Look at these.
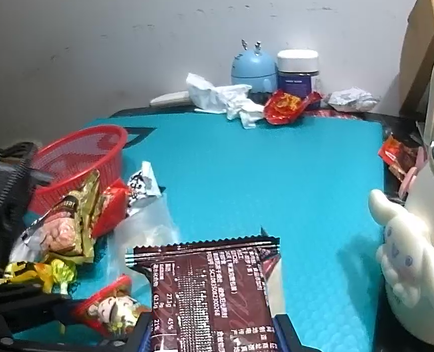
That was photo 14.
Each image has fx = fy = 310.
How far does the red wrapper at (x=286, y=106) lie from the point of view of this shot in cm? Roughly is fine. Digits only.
45

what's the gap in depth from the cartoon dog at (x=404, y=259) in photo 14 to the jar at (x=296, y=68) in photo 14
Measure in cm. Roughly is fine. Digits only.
34

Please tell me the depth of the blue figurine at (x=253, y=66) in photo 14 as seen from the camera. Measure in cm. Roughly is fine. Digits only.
50

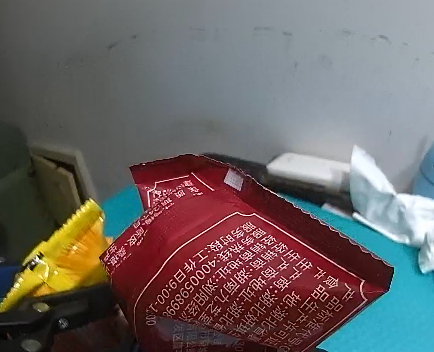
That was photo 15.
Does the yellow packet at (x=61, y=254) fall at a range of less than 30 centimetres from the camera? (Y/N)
Y

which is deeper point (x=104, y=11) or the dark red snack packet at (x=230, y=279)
point (x=104, y=11)

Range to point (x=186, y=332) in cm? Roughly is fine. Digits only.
7

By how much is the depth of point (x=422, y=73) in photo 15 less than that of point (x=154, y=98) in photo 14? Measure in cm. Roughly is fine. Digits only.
42

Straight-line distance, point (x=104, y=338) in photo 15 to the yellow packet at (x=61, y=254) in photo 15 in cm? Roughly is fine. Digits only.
12

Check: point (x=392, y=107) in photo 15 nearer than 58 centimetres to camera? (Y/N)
Y

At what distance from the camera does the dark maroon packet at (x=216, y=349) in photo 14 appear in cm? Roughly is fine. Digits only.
9

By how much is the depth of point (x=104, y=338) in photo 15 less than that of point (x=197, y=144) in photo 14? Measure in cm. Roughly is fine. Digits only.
25

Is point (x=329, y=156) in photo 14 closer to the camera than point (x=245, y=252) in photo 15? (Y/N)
N

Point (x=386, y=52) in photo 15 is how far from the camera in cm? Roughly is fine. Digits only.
29

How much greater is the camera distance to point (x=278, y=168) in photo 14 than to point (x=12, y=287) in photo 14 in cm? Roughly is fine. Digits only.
18

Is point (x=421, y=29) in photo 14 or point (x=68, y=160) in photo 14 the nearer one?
point (x=421, y=29) in photo 14

